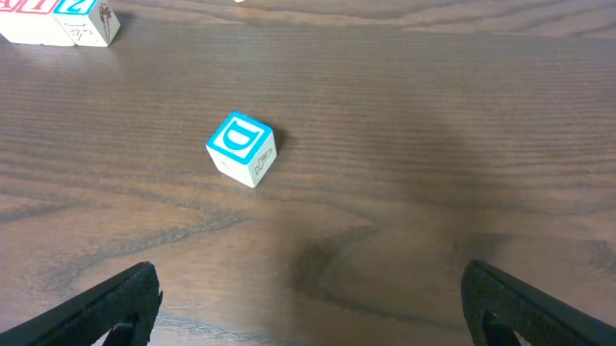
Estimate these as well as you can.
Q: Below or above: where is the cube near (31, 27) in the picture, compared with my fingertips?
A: above
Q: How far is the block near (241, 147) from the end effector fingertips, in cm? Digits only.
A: 10.1
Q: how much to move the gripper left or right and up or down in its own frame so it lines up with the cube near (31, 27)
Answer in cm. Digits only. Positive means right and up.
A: [-22.3, 7.4]
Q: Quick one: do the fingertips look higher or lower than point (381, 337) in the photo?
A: higher
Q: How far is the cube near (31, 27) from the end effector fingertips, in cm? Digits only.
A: 31.0
